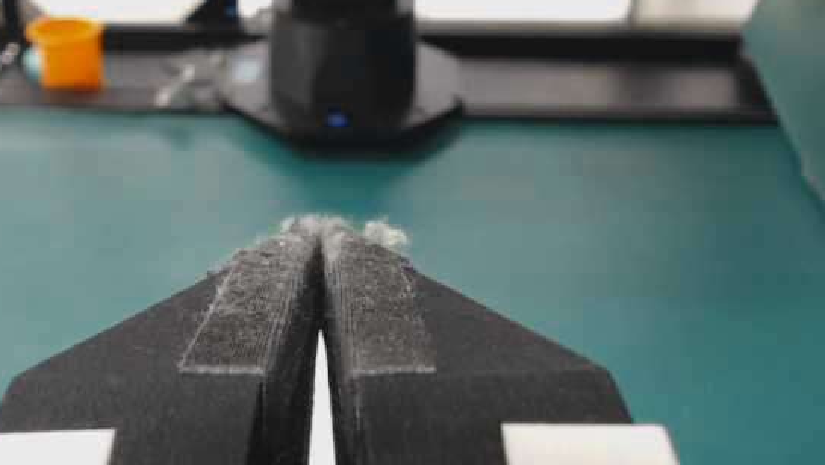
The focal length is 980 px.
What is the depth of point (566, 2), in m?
1.133
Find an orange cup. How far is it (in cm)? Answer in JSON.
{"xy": [65, 41], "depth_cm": 84.5}
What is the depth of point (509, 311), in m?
0.611
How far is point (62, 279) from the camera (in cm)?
63.2
